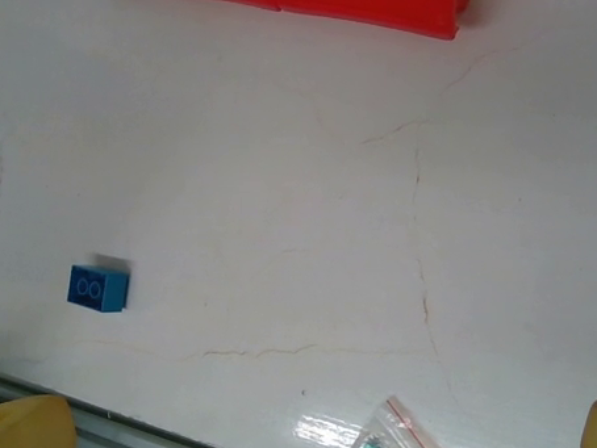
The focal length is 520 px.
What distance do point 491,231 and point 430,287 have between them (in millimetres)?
46

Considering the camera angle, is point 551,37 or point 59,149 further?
point 59,149

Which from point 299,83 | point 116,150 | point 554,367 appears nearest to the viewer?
point 554,367

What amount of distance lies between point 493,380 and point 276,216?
0.567 feet

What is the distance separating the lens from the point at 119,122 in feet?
1.504

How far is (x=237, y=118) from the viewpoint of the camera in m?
0.385

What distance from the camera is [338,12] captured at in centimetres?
31.2

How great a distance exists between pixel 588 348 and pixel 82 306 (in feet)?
1.308

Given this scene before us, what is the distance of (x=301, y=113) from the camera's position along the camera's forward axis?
0.355 m

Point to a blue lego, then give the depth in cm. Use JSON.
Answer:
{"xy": [97, 288], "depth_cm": 42.0}

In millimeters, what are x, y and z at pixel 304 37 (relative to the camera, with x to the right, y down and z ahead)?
(4, -129, 360)

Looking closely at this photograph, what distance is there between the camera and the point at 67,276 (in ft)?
1.564

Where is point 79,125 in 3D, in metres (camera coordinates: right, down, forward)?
(-0.203, -0.092, 0.490)

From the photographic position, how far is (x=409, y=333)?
0.975 ft

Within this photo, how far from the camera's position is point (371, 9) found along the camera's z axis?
296 mm

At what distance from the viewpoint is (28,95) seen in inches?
21.35

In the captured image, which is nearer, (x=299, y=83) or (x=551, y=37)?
(x=551, y=37)

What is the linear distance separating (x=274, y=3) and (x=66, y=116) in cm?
26.7
